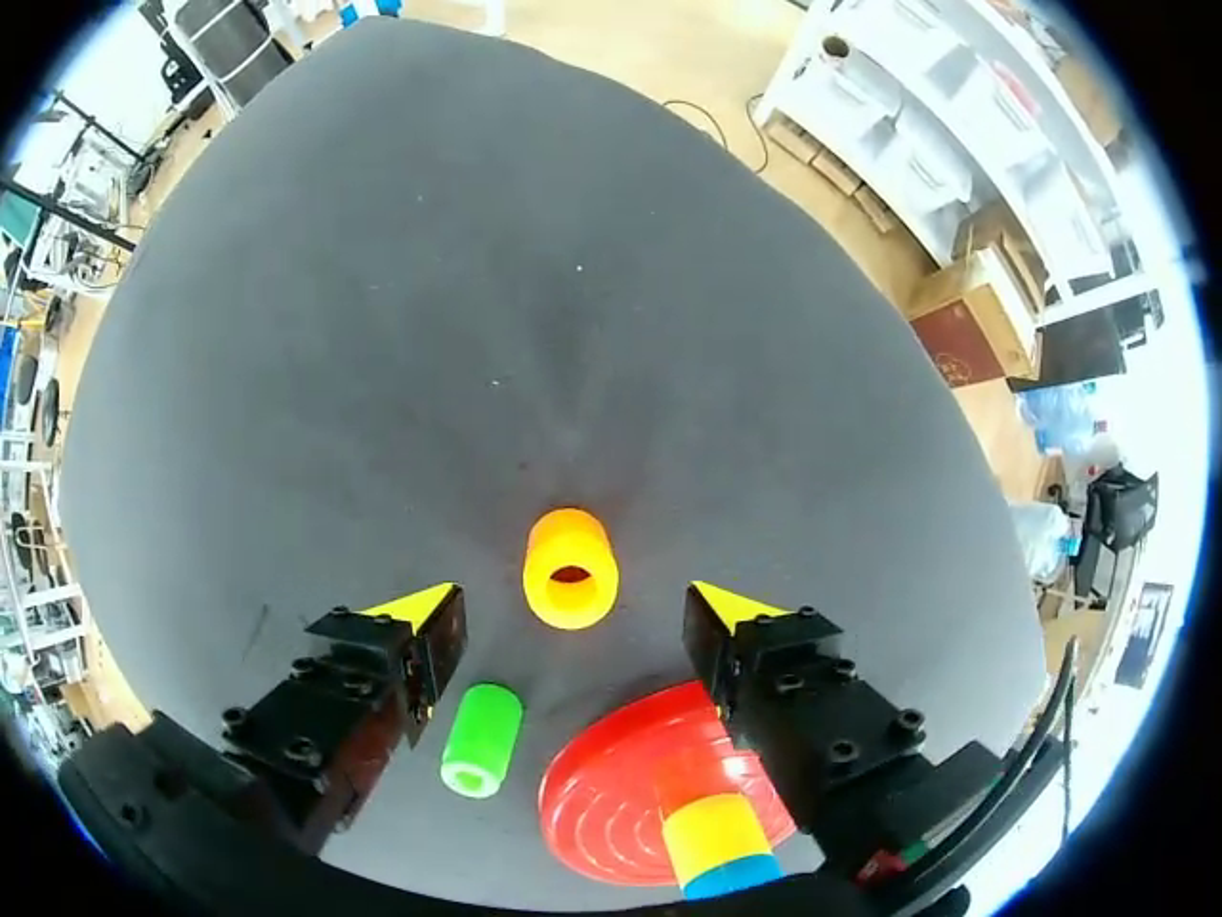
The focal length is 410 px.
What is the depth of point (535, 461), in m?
0.163
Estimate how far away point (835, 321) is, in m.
0.170
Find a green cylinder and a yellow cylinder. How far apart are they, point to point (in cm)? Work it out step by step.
Green cylinder: at (482, 740), depth ≈ 12.0 cm
Yellow cylinder: at (569, 572), depth ≈ 11.9 cm
Gap in the image plane ≈ 8.1 cm
Depth gap = 12.0 − 11.9 = 0.1 cm
Straight-line distance = √(gap in the image plane² + depth gap²) = √(8.1² + 0.1²) = 8.1 cm
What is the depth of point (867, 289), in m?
0.171
